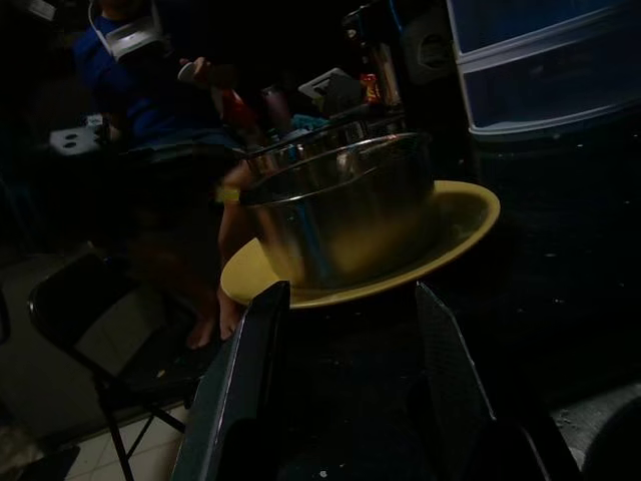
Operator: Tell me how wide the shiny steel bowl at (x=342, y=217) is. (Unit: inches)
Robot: 4.6 in
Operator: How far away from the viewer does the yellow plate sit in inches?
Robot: 11.0 in
